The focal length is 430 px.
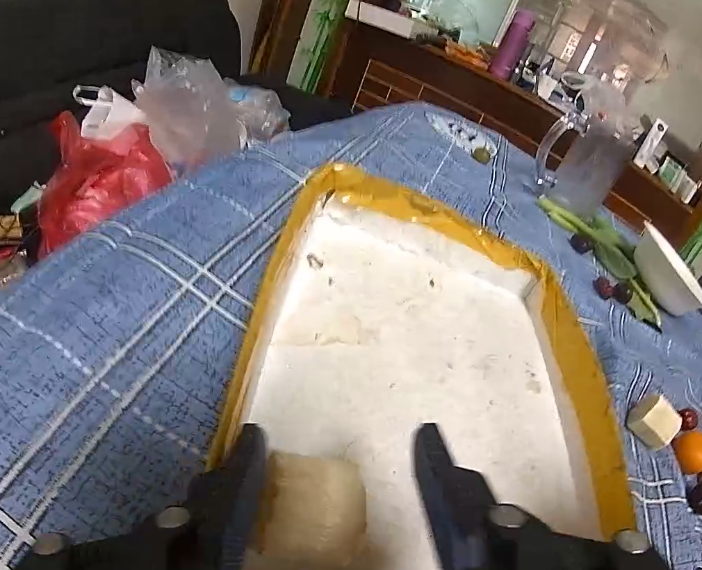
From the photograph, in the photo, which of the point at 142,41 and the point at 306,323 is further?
the point at 142,41

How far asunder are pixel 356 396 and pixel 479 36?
1.408 metres

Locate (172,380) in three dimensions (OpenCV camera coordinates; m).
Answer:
(-0.074, 0.038, 0.162)

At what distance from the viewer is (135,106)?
1.942ft

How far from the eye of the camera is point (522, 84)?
3.608 ft

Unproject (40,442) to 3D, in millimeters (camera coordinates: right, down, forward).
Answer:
(-110, 53, 114)

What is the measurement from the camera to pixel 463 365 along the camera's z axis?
0.785ft

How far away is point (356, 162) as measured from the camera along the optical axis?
387mm

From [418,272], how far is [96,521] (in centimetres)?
24.1

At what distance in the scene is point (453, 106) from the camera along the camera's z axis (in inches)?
44.41

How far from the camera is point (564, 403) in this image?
9.11 inches

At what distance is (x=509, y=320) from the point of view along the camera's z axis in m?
0.290

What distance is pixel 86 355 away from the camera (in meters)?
0.148

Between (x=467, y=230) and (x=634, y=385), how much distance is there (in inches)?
7.06

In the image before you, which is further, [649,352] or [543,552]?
[649,352]

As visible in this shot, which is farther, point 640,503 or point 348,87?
point 348,87

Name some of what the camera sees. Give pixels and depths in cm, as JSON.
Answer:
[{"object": "pale fruit chunk", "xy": [315, 509], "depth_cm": 11.7}]

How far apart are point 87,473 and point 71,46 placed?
0.903m
